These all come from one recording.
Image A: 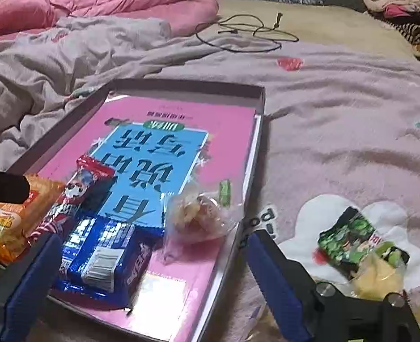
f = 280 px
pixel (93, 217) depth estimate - 190 millimetres
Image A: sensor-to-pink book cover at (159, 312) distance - 160 millimetres
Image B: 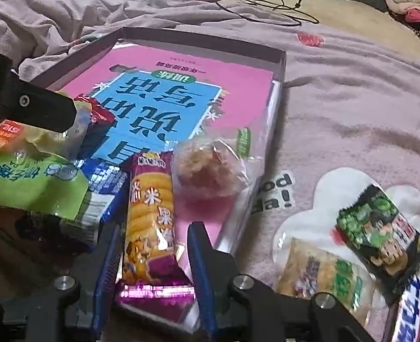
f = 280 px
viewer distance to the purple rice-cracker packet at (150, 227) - 116 millimetres
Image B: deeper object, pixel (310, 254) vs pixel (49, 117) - Pixel (310, 254)
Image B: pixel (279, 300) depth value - 80 millimetres
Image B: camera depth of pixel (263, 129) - 229 millimetres
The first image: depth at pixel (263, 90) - 331 millimetres
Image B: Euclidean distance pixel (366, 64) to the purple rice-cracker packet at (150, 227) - 408 millimetres
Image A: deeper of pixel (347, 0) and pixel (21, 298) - Pixel (347, 0)
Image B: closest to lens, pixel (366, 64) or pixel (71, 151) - Pixel (71, 151)
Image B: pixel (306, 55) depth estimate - 362 millimetres
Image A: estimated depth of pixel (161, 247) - 199 millimetres
